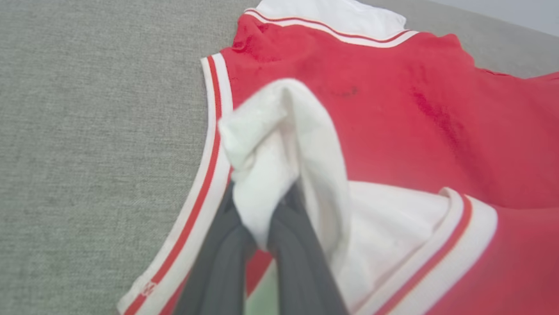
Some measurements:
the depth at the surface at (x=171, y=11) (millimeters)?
approximately 238 mm
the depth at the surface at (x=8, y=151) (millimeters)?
approximately 146 mm
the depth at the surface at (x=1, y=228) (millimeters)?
approximately 129 mm
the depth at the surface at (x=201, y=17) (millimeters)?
approximately 242 mm
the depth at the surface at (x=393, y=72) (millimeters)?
approximately 252 mm
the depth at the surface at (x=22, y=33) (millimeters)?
approximately 189 mm
